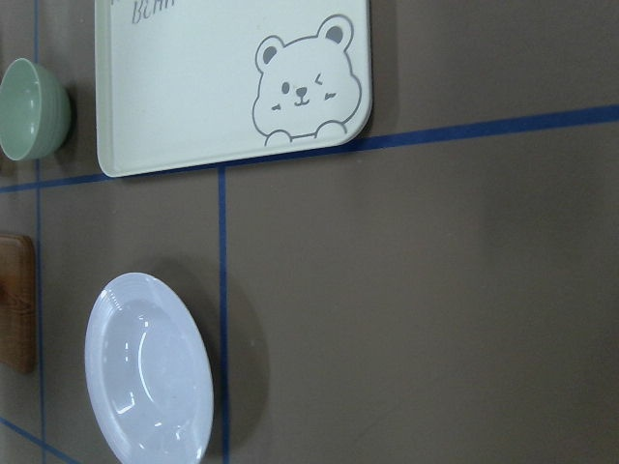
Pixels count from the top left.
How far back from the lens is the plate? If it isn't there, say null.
The estimated depth of the plate from the camera is 50.7 cm.

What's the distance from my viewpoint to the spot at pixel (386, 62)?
The camera sees the spot at pixel (386, 62) at a depth of 34.5 cm.

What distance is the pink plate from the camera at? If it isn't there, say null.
null

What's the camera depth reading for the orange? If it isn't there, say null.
null

